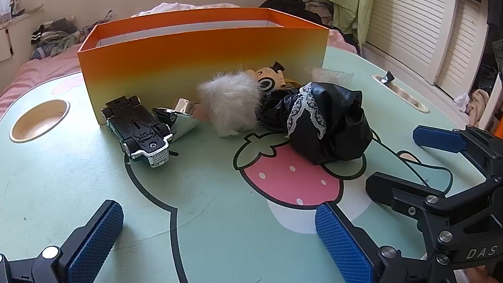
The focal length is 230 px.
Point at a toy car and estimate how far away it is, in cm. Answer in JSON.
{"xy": [139, 127], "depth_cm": 13.8}
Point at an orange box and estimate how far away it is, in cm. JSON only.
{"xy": [201, 56], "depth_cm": 17.3}
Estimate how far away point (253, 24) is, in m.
0.294
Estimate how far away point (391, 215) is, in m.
0.107
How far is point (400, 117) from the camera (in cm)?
19.6
